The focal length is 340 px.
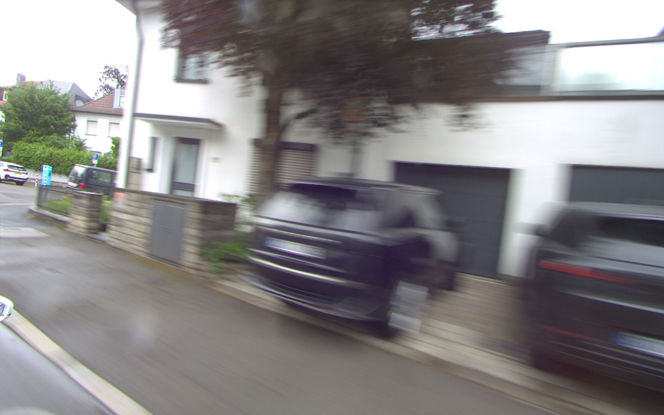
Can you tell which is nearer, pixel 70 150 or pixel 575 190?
pixel 575 190

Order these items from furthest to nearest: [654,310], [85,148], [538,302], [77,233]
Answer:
[85,148] → [77,233] → [538,302] → [654,310]

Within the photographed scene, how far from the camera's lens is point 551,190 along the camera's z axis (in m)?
7.28

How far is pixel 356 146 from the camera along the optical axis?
7.39m

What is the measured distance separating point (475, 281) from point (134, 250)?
24.0 ft

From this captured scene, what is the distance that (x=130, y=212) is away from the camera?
23.1 ft

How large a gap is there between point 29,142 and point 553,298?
139ft

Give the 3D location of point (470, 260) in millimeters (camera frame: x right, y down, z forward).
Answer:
(3278, 1018, 8179)

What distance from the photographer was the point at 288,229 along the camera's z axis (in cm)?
361

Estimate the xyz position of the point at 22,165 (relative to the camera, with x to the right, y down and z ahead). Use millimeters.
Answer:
(-28191, -4468, 30975)

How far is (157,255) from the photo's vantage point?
641 centimetres

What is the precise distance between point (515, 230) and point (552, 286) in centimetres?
493

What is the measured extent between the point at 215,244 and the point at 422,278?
3.69 meters

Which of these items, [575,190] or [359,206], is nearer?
[359,206]

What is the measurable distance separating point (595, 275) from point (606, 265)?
11 cm

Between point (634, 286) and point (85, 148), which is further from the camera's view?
point (85, 148)

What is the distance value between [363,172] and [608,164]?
5.16m

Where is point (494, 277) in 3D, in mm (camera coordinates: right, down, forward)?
(3747, 1358, 7975)

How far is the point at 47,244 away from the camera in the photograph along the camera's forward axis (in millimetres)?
7215

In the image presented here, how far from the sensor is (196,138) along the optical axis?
9.93 metres

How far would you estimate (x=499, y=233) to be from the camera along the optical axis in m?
7.96

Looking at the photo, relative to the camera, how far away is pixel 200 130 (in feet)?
31.9

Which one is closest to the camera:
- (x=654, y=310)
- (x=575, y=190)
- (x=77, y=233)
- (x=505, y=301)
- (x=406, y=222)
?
(x=654, y=310)
